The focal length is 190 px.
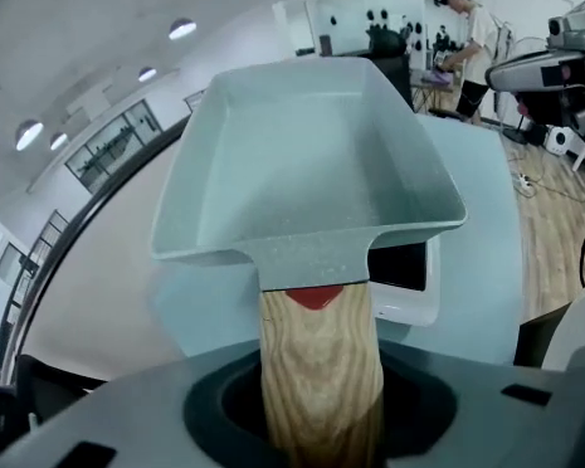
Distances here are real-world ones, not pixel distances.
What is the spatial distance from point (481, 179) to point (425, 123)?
40.0 centimetres

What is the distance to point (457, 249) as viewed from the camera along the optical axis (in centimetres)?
29.9

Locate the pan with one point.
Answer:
[306, 161]

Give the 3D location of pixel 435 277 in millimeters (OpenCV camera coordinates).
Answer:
(200, 60, 218)

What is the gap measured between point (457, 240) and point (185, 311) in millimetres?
632

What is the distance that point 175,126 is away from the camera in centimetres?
46.2

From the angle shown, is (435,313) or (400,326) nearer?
(435,313)

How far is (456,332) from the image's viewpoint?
0.217 m

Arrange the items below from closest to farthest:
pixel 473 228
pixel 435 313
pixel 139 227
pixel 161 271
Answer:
pixel 435 313 → pixel 473 228 → pixel 139 227 → pixel 161 271

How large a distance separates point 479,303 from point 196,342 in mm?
558

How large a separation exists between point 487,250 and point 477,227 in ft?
0.213

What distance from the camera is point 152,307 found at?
0.460m

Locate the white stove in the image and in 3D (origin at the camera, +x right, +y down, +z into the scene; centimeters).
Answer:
(406, 282), at (15.4, 6.6, 22.4)

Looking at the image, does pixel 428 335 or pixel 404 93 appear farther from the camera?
pixel 404 93

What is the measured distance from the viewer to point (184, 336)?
1.221ft

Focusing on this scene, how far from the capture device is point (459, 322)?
223 millimetres

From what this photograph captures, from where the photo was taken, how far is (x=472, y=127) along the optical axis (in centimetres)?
55.1

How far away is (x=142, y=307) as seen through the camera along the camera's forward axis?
0.487 meters

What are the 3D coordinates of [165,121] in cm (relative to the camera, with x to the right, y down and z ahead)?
(-447.0, -388.8, 555.3)
